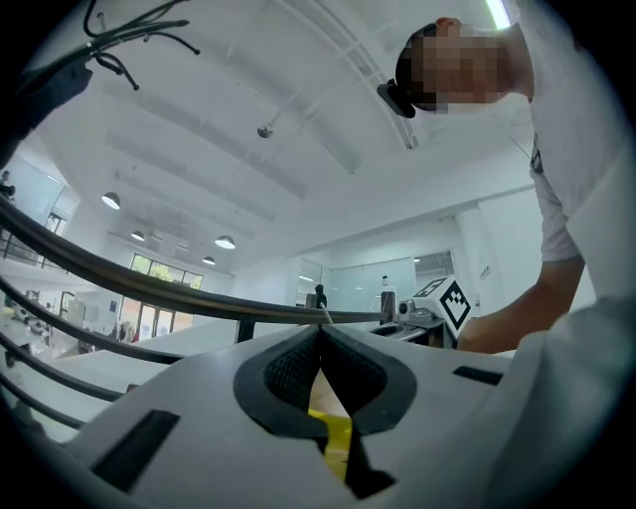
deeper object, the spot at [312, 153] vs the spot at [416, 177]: the spot at [312, 153]
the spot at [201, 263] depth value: 21.4 ft
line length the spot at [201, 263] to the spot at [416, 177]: 29.8 ft
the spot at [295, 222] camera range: 14.1 ft
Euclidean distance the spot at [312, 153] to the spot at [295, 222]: 6.3 ft
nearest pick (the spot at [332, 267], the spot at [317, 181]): the spot at [317, 181]
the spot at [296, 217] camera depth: 14.2 ft
